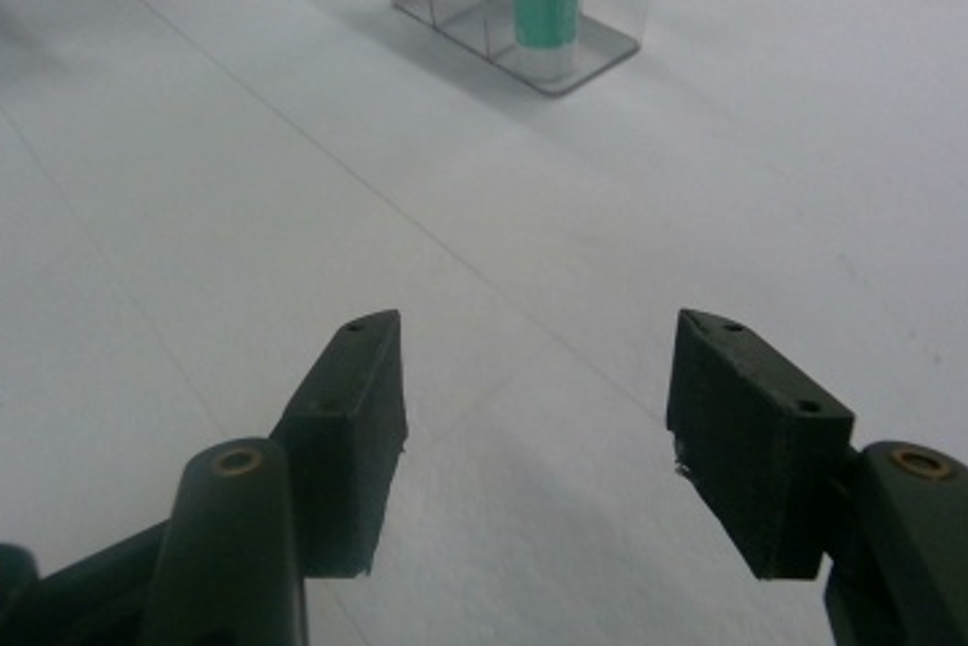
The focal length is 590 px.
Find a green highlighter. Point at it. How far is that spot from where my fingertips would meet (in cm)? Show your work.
Where the fingertips would meet: at (531, 356), depth ≈ 11.2 cm
Green highlighter: at (547, 55), depth ≈ 25.1 cm
Ahead = object depth - fingertip depth = 25.1 - 11.2 = 13.9 cm
Right of the fingertips ≈ 1.8 cm
Down from the fingertips ≈ -12.1 cm
Distance = √(ahead² + right² + down²) = √(13.9² + 1.8² + (-12.1)²) = 18.5 cm
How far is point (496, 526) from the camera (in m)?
0.149
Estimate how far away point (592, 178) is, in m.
0.218
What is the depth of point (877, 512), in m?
0.061
